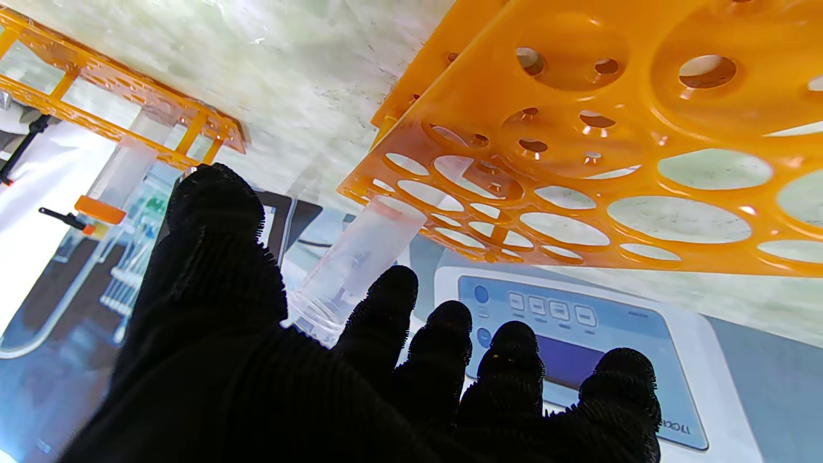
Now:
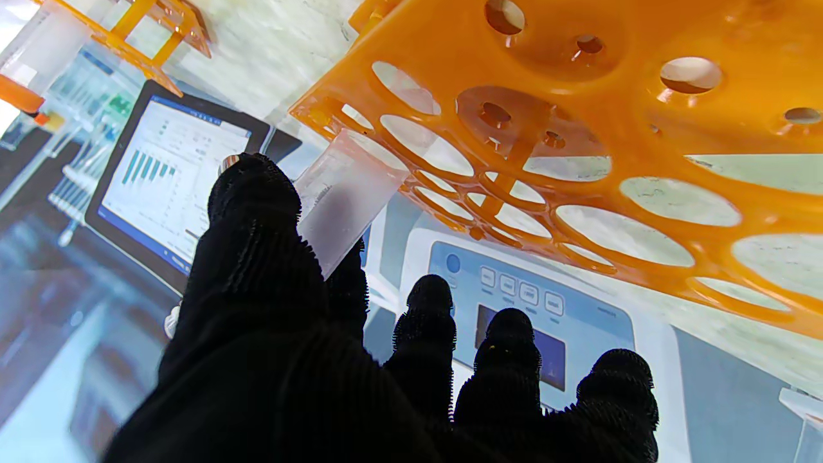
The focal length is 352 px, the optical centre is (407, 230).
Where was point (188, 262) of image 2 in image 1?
hidden
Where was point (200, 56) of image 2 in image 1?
[234, 153]
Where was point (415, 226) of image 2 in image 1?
[440, 265]
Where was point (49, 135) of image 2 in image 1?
[96, 243]
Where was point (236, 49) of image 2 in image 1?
[268, 144]
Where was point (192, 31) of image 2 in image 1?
[231, 137]
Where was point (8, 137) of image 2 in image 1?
[61, 251]
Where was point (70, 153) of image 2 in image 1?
[116, 256]
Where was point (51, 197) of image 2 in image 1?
[103, 298]
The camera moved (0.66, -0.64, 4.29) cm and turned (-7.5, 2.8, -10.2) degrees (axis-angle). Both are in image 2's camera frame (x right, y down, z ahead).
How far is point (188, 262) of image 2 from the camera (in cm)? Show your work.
Same point in image 1: hidden, so can't triangulate
Estimated depth ≈ 67.7 cm
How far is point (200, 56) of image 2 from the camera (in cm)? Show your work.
Same point in image 1: (234, 153)
Lens distortion: small
Without the rotation = (234, 153) rotated by (7.5, -2.8, 10.2) degrees = (226, 67)
Shift in x = 226 - 200 = 26 px
Pixels from centre = 226 - 407 = -181 px
Depth = (focal length · move right - pixels from centre · move ahead) / shift = (352 · 0.66 - (-181) · 4.29) / 26 = (232.32 - (-776.49)) / 26 = 1008.81 / 26 = 38.8 cm
